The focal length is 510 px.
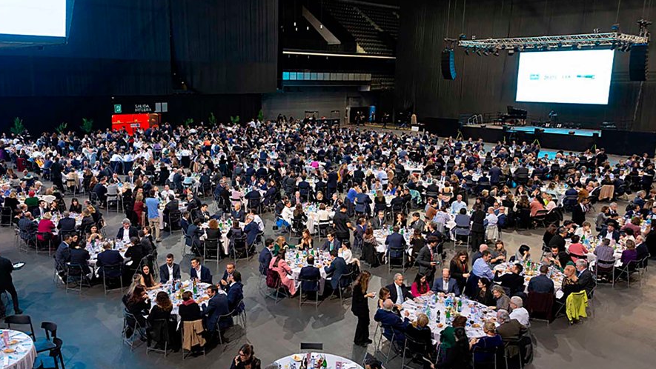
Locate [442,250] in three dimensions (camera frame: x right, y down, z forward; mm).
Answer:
(2926, 1703, 13014)

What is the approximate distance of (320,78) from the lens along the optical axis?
148 feet

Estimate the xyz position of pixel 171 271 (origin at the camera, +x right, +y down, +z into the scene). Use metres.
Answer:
(-3.11, 1.73, 10.03)

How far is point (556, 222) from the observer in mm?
15188

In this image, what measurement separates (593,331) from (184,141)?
21.4m

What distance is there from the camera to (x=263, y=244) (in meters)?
14.2

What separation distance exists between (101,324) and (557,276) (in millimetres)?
8922

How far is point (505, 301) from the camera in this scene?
339 inches

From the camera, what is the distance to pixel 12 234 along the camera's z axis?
48.1 feet

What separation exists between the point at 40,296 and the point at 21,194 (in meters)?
6.71

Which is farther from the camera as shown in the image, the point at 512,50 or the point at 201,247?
the point at 512,50

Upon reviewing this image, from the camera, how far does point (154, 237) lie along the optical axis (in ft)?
46.8

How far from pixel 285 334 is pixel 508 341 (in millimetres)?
3852

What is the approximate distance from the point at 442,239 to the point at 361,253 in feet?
6.94

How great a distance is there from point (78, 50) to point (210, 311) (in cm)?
2696

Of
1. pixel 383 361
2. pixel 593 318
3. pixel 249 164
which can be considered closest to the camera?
pixel 383 361

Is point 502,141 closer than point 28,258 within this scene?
No

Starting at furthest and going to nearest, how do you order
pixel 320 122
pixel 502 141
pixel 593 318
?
pixel 320 122 → pixel 502 141 → pixel 593 318

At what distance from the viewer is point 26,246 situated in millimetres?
13581

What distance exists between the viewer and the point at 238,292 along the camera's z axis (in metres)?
8.86

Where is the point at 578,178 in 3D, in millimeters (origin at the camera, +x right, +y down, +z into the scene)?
(8931, -196, 18173)

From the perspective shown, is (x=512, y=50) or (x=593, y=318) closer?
(x=593, y=318)

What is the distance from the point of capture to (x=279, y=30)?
3961cm
